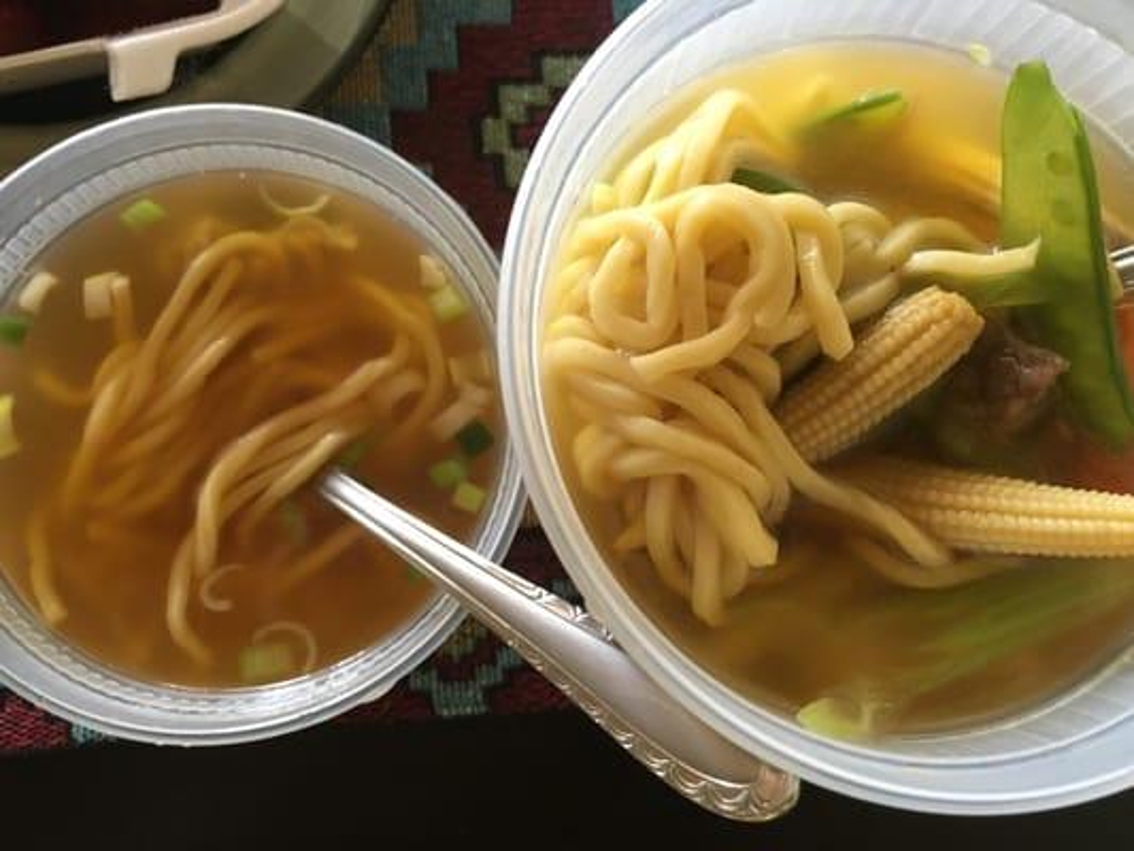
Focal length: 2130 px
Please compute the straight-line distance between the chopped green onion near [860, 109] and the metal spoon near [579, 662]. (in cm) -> 13 centimeters
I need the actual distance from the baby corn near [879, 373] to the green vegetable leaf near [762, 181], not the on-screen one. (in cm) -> 5 centimeters
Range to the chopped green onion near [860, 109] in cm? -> 43 centimeters
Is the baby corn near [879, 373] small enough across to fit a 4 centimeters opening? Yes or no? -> Yes
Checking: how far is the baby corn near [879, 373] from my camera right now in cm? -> 41 centimeters
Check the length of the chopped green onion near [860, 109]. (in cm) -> 2 centimeters
